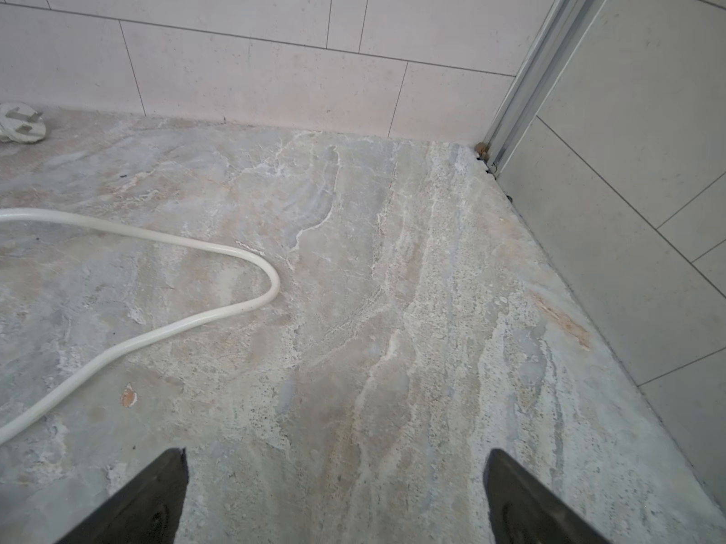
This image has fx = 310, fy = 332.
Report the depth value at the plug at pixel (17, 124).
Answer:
27.0 cm
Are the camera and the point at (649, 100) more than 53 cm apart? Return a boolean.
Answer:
False
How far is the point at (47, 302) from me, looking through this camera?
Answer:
17.8 cm
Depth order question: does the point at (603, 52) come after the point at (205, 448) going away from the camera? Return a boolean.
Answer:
True
